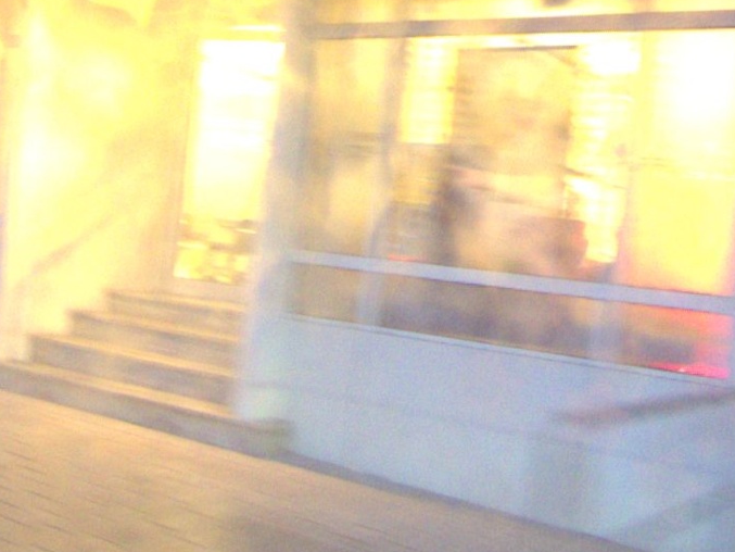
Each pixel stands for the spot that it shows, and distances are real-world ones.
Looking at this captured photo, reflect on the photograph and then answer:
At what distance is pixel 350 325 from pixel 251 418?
2.62 feet

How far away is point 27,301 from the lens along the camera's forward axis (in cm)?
787

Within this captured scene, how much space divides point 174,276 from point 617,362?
435 cm

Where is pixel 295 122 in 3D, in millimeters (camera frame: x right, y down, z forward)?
(-437, -892, 6465)

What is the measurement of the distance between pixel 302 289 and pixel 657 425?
2.35 metres

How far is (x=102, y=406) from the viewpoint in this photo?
280 inches

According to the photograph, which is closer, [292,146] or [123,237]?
[292,146]

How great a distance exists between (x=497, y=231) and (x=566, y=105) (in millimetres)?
753

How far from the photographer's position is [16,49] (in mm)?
8086

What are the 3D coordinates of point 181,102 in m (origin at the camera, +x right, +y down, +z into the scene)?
(-1.52, -1.35, 8.72)

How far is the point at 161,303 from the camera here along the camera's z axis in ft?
27.0

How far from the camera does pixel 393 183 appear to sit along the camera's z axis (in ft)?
20.5

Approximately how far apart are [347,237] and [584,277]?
1454 mm

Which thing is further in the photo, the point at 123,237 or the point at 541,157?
the point at 123,237

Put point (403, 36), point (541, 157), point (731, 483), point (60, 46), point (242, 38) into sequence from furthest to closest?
point (242, 38), point (60, 46), point (403, 36), point (541, 157), point (731, 483)

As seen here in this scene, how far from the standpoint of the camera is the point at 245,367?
6.44 m

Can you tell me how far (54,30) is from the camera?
7.94 m

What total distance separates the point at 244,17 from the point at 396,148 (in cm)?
267

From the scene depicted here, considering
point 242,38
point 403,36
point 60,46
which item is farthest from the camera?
point 242,38

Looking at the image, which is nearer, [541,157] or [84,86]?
[541,157]

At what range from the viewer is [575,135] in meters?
5.66

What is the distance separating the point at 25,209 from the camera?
7897 mm

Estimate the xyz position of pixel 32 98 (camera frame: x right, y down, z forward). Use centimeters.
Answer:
(-246, -125, 783)
